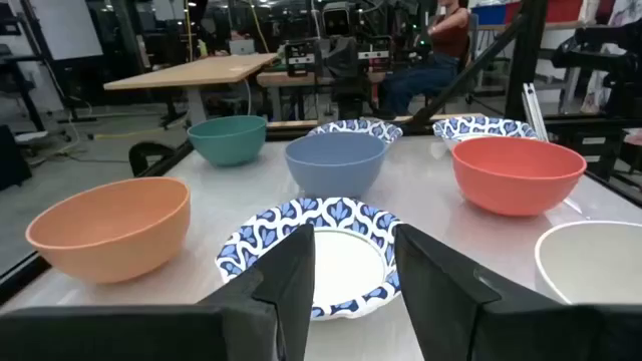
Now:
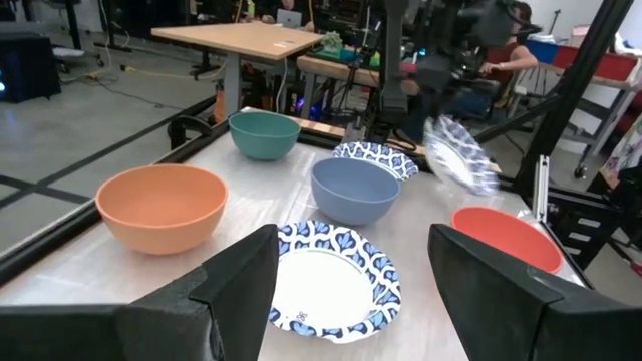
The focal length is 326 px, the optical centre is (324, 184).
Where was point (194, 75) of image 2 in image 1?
[163, 126]
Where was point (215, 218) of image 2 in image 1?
[182, 222]
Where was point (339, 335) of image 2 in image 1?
[354, 307]
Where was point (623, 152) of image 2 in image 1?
[597, 86]
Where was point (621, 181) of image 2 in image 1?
[613, 89]
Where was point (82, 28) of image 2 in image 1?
[42, 111]
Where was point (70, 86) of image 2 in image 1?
[40, 168]
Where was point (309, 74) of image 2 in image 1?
[273, 89]
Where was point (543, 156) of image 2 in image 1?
[526, 84]
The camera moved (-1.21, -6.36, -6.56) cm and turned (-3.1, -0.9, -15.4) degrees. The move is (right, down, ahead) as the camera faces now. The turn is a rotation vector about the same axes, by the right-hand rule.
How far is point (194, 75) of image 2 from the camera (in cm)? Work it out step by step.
Match in image 1: (163, 126)
Lens distortion: small
With the camera's turn undone = (163, 126) rotated by (3.1, 0.9, 15.4) degrees = (191, 68)
Shift in y = 68 − 75 = -7 px, too small to triangulate
Depth by eye ≈ 380.9 cm
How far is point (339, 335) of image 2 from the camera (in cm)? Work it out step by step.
Match in image 1: (354, 307)
Lens distortion: small
With the camera's turn undone = (354, 307) rotated by (3.1, 0.9, 15.4) degrees = (328, 292)
Shift in y = 292 − 335 = -43 px
Pixels from centre = 292 − 184 = 108 px
Depth = (focal length × move down − pixels from centre × move ahead) ÷ shift = (326 × (-6.36) − 108 × (-6.56)) ÷ (-43) = (-2073.36 − (-708.48)) ÷ (-43) = -1364.88 ÷ (-43) = 31.7 cm
